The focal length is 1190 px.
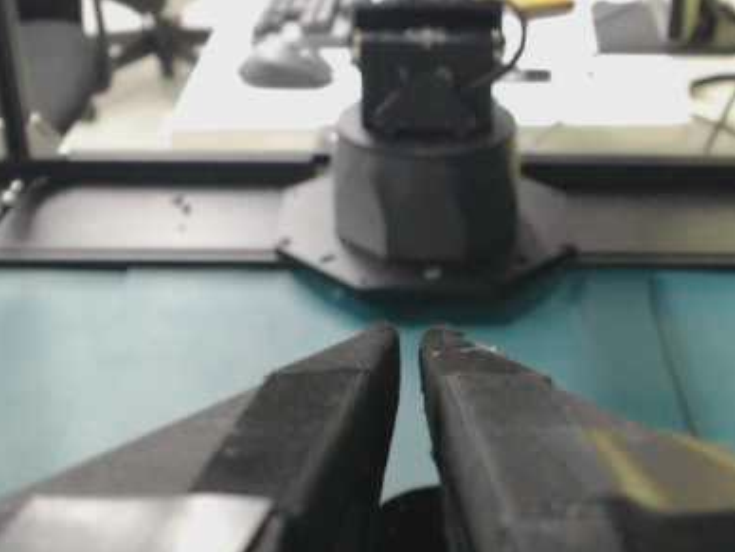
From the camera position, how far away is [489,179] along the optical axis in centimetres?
74.4

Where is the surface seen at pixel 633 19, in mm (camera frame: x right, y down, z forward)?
(316, -305, 1409)

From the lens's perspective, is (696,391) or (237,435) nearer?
(237,435)

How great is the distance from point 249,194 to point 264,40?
17.16 inches

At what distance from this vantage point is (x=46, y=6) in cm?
209.0

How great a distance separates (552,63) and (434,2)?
61.3 cm

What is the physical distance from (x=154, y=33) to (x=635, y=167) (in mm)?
1866

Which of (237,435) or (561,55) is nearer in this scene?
(237,435)

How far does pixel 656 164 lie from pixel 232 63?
0.544 metres

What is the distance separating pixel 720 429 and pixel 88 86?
1.479 m

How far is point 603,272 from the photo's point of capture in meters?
0.803

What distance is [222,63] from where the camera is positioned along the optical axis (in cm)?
130.8

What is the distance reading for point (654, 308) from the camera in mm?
757

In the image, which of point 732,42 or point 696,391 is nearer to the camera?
point 696,391

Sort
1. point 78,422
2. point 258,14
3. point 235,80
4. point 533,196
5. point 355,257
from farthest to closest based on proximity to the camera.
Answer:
point 258,14
point 235,80
point 533,196
point 355,257
point 78,422

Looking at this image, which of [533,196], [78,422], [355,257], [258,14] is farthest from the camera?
[258,14]

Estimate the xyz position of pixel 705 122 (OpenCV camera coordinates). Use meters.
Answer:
(0.319, -0.146, 1.111)

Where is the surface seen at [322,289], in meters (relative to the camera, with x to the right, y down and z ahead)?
(-0.029, 0.009, 0.796)

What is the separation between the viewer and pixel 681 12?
3.511 ft

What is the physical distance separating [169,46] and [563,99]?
1.573 metres

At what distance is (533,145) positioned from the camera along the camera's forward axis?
43.15 inches

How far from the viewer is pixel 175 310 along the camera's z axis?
77.5 cm

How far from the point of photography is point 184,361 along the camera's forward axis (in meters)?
0.719
